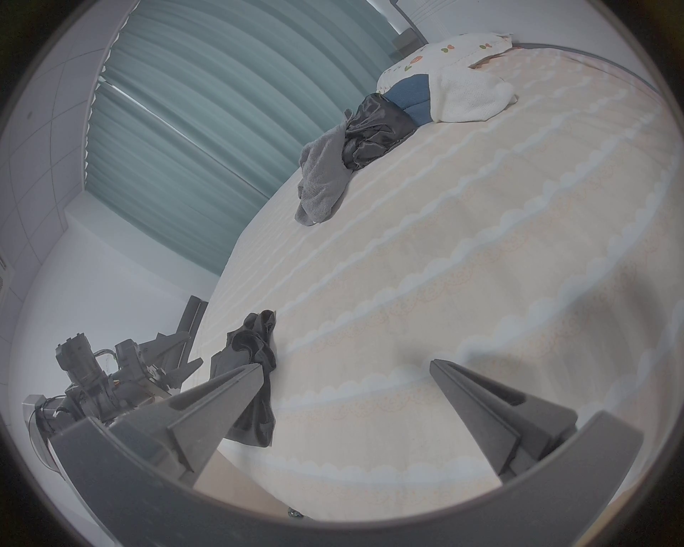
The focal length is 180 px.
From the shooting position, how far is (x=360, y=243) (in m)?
0.253

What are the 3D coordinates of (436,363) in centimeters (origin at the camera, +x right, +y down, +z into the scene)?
(5.0, 4.7, 8.5)

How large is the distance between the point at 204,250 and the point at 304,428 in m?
2.697

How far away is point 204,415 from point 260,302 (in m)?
0.390

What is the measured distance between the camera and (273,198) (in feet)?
3.965

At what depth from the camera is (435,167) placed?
216mm

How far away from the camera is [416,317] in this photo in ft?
0.492

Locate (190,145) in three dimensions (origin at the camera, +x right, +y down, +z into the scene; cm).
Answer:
(-132.8, -112.8, 112.5)

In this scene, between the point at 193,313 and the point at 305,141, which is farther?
the point at 193,313

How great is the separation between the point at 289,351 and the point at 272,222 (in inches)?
24.87

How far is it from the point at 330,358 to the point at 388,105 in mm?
443

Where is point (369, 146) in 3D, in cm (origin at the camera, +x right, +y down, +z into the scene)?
(5.9, -26.5, 33.5)

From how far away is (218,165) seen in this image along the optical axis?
1327 mm

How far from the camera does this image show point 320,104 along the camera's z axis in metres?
1.056

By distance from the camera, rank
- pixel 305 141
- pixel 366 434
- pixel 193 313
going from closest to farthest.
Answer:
pixel 366 434 → pixel 305 141 → pixel 193 313

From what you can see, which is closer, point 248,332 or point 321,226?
point 248,332

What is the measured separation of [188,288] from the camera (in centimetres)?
206.0

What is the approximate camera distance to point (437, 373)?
0.082 meters

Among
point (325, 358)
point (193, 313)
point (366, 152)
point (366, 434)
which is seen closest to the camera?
point (366, 434)

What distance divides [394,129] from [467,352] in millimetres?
397

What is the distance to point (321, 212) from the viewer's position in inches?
13.84

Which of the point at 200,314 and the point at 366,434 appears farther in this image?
the point at 200,314

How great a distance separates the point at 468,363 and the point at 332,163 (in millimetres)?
406
